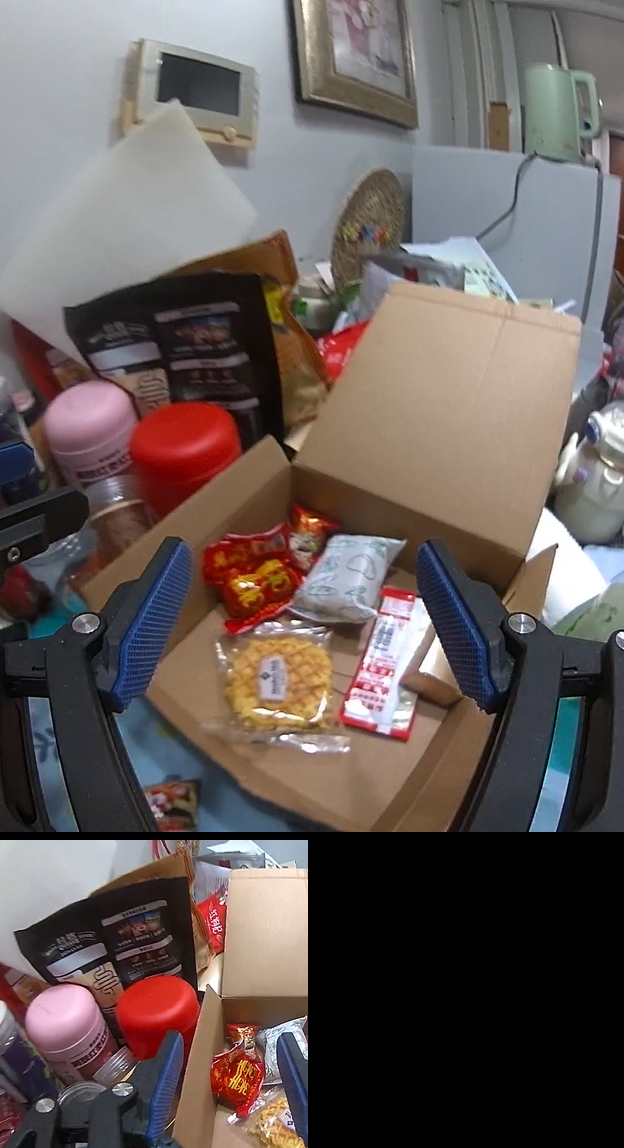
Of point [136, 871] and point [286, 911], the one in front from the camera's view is point [136, 871].
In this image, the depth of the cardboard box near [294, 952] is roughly 357 mm.
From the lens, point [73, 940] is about 336 mm away.
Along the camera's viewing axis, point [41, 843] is 349 mm out.
